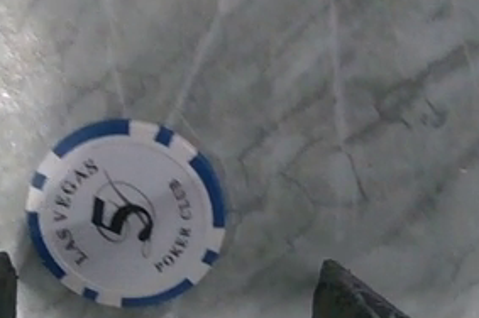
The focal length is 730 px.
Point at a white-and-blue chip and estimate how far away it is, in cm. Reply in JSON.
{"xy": [124, 197], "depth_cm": 14.9}
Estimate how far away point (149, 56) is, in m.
0.139
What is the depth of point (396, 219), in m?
0.148
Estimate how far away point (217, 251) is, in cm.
15.1
